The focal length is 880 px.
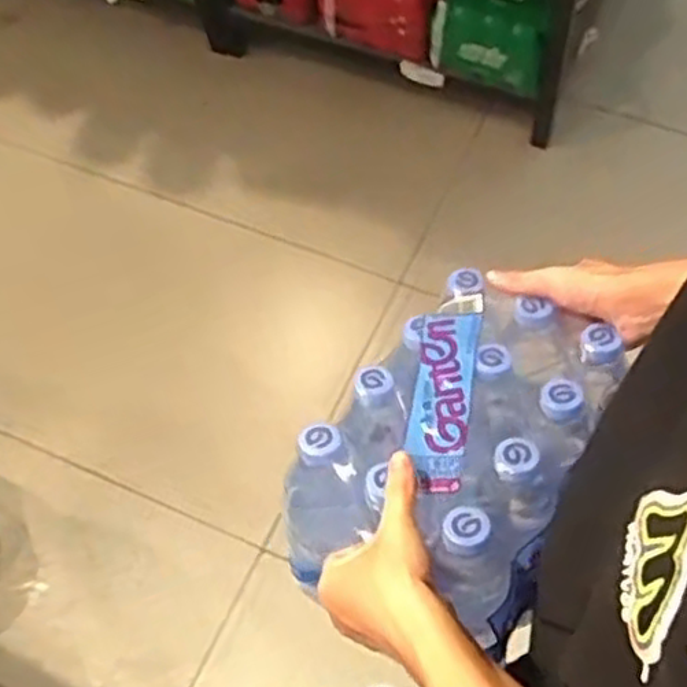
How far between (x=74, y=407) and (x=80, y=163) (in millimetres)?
575

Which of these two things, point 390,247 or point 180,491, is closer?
point 180,491

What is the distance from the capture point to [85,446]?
1.59 m

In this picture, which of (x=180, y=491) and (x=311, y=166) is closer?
(x=180, y=491)

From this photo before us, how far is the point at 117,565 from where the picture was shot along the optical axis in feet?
4.95

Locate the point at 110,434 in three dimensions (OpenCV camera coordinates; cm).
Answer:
(-42.1, 16.5, 161.2)

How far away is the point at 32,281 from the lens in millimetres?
1776

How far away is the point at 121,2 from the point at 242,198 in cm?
59.2

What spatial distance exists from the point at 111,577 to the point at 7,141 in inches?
39.11

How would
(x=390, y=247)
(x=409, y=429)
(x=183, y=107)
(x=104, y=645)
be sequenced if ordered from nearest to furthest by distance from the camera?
(x=409, y=429) → (x=104, y=645) → (x=390, y=247) → (x=183, y=107)

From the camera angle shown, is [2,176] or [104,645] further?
[2,176]

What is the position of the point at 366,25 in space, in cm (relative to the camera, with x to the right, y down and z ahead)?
(4.8, -62.7, 175.0)

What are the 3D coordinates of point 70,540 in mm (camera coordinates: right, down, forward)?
(-467, 340, 1525)

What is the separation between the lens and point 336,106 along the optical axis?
1.93 m

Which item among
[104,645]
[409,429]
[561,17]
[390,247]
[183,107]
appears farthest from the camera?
[183,107]

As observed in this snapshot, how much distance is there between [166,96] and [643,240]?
1083mm

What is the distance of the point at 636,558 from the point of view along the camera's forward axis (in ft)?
0.89

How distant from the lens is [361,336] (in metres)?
1.71

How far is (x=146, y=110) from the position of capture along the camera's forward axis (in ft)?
6.45

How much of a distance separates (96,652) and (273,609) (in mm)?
291

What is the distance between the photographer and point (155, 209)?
1841 mm

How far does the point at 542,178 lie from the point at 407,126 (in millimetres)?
306

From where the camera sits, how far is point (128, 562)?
1508mm
